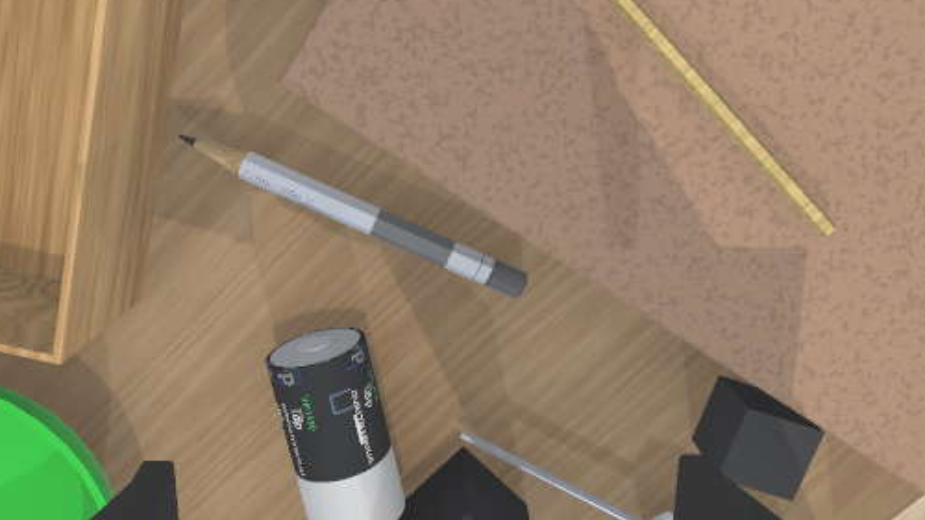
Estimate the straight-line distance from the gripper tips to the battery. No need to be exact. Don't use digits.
ten centimetres
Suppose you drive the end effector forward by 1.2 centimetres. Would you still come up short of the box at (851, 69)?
yes
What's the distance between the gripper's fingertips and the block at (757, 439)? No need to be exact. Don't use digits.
fourteen centimetres
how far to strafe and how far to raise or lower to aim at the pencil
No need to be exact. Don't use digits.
left: one centimetre / up: two centimetres
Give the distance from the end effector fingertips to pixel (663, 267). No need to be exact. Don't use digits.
seven centimetres
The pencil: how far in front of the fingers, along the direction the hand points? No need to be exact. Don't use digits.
eleven centimetres
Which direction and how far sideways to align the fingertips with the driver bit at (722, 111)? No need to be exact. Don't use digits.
right: six centimetres
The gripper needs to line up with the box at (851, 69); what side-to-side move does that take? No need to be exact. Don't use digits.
right: eight centimetres
